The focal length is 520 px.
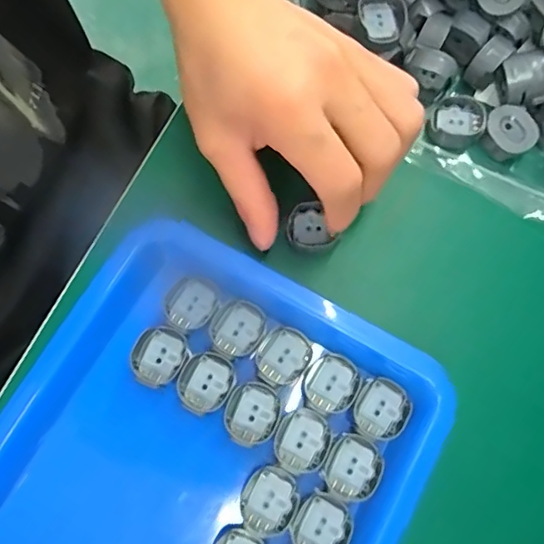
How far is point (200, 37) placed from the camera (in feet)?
0.726

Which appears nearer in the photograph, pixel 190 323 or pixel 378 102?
pixel 378 102

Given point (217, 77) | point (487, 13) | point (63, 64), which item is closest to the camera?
point (217, 77)

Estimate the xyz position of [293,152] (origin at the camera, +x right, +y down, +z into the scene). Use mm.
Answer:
(9, -49, 214)

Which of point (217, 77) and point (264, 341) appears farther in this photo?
point (264, 341)

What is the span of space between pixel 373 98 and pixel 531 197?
121 millimetres

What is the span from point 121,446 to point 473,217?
222mm

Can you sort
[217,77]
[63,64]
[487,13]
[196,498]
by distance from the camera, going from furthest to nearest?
[63,64], [487,13], [196,498], [217,77]

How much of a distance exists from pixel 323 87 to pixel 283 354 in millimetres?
123

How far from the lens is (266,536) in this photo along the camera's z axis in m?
0.231

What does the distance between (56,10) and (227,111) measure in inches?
6.07

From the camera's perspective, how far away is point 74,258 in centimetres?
39.1

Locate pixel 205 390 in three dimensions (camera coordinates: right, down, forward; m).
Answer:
(-0.031, 0.056, 0.248)

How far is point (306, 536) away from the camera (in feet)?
0.760

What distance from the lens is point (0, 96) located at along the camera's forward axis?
278 mm

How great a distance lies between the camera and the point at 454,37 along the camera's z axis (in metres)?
0.295

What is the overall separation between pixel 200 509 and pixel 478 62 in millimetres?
276

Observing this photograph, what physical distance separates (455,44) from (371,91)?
113 mm

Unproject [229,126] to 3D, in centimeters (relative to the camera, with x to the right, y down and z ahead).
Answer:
(-1.9, -6.4, 22.9)

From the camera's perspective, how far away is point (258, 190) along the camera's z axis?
9.59 inches

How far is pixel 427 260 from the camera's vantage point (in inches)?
12.43

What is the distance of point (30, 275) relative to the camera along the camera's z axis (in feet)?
1.213

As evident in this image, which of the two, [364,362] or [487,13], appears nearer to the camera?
[364,362]
